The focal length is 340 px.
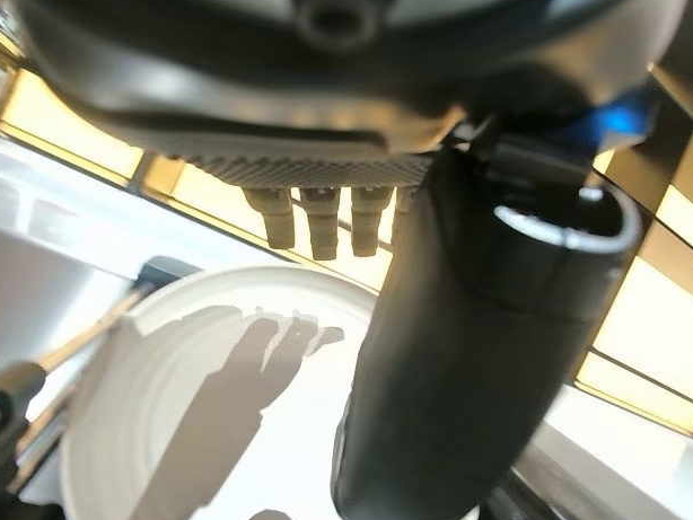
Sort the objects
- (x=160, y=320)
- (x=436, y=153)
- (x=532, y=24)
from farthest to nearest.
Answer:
(x=160, y=320), (x=436, y=153), (x=532, y=24)

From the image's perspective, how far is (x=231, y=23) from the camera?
1.61 inches

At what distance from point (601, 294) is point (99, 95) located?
2.90 inches

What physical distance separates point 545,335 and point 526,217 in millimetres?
17

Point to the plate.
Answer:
(212,421)

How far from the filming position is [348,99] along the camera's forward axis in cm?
4.8

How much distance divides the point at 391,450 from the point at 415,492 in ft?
0.034

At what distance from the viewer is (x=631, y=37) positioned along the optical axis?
4.3 cm

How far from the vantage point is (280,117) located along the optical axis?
0.171ft

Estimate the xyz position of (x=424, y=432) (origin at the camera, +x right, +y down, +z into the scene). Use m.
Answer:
(0.014, 0.032, 0.061)

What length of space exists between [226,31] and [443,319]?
47 millimetres

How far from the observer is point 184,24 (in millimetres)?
41

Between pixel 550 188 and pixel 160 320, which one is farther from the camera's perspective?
pixel 160 320

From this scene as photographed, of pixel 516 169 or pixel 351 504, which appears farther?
pixel 351 504

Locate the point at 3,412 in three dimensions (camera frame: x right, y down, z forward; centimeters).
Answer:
(-8.6, 3.9, 8.8)

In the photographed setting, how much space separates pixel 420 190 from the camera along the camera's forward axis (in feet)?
0.199

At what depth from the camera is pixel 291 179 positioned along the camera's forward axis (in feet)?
0.259

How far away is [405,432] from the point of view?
6.3cm
